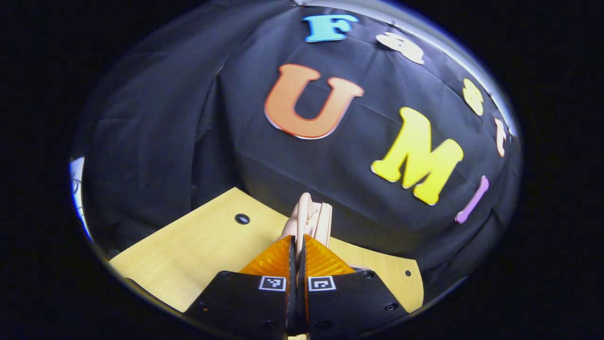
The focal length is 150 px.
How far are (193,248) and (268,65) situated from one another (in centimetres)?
69.0

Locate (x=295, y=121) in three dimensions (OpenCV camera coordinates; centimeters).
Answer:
(-1.8, -17.9, 44.7)

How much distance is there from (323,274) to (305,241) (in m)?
0.049

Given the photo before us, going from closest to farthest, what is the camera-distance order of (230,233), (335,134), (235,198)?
(230,233) < (335,134) < (235,198)

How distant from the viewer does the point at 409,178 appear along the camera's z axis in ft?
1.305

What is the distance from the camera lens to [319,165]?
0.463 m

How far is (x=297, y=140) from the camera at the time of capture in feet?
1.511

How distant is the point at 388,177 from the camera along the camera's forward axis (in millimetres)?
416

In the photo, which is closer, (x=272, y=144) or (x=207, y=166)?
(x=272, y=144)

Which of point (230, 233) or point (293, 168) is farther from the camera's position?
point (293, 168)

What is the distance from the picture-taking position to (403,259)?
1.617 ft

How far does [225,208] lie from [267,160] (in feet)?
0.770

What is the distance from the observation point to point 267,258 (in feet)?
0.292

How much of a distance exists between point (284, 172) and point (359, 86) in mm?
411

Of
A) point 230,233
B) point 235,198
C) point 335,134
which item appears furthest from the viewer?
point 235,198

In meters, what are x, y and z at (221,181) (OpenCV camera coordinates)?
(-0.355, 0.047, 0.594)

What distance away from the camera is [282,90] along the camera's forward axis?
17.04 inches

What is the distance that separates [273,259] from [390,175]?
447 mm

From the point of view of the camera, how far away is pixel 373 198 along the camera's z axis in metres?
0.444

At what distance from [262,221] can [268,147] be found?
0.285 m

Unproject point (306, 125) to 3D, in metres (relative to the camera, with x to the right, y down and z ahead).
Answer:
(0.016, -0.163, 0.442)

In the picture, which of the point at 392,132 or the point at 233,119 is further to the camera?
the point at 233,119

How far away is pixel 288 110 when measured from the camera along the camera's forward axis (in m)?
0.444
